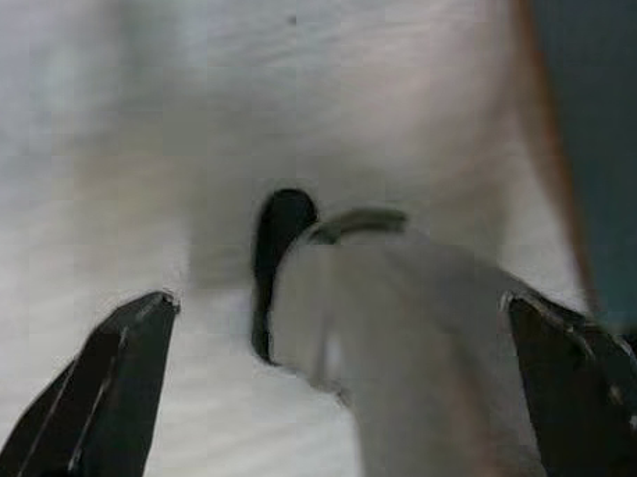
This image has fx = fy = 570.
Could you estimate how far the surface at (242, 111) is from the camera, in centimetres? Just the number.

58.3

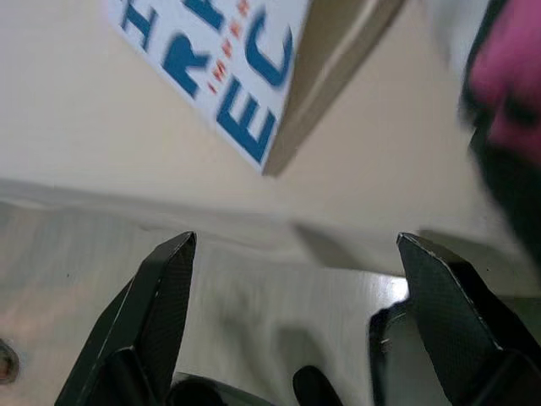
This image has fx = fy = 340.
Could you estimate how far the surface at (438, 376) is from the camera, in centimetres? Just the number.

8.3

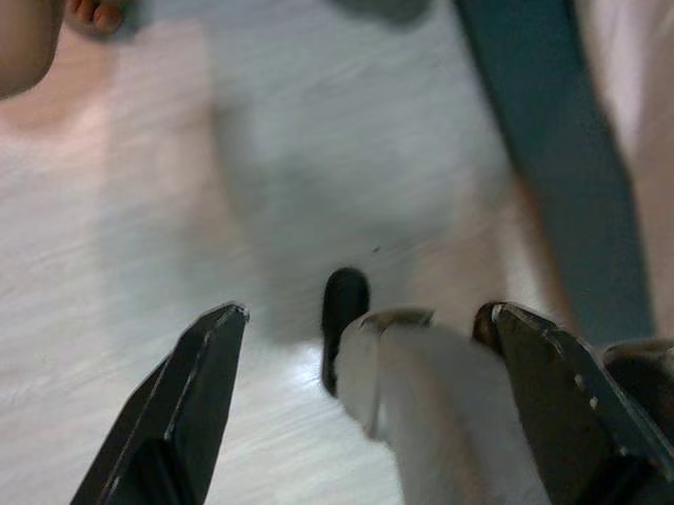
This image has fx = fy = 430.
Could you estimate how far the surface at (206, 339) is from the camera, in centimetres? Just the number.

8.6

